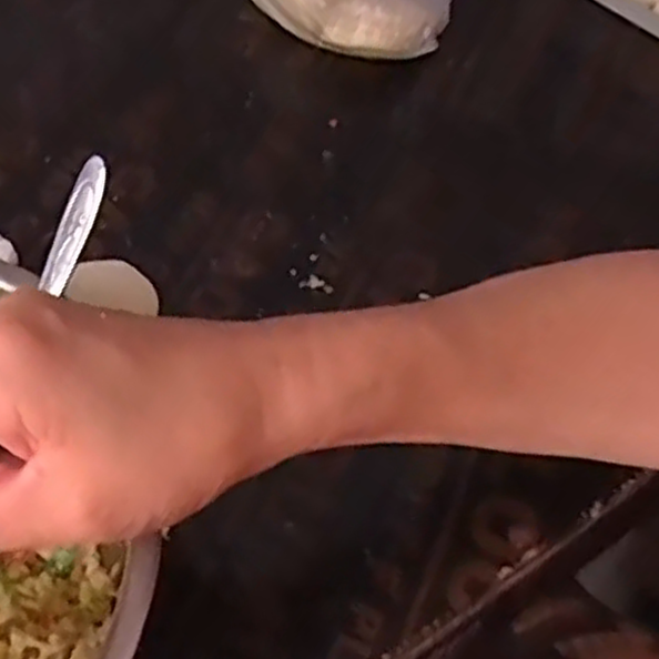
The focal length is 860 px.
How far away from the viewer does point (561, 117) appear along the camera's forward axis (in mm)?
518

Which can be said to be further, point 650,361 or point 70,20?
point 70,20

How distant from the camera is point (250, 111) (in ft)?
1.68

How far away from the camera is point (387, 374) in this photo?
0.822ft

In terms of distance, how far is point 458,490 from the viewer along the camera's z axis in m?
0.38

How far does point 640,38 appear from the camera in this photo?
20.89 inches

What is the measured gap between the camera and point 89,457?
0.21 metres

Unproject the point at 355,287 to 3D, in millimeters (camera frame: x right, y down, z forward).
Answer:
(12, -21, 436)

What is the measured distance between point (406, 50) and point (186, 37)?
0.457 feet

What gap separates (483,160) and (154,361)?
0.32 meters

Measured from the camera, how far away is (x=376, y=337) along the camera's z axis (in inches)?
10.03

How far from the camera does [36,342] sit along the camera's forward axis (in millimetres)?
213

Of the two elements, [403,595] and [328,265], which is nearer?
[403,595]

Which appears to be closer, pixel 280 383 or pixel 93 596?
pixel 280 383

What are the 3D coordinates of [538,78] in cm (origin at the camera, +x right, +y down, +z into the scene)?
(12.4, -15.0, 53.2)

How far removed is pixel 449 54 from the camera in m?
0.54

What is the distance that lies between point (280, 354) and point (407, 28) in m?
0.32

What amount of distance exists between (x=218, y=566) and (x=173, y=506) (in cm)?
13.2

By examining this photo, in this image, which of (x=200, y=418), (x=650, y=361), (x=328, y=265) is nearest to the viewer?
(x=200, y=418)

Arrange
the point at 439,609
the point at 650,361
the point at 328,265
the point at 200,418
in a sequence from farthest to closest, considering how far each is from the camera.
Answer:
1. the point at 328,265
2. the point at 439,609
3. the point at 650,361
4. the point at 200,418

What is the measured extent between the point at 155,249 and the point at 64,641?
215 mm

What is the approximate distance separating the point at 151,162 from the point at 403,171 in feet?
0.46

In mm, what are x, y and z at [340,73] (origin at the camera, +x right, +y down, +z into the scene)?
(6, -153, 521)
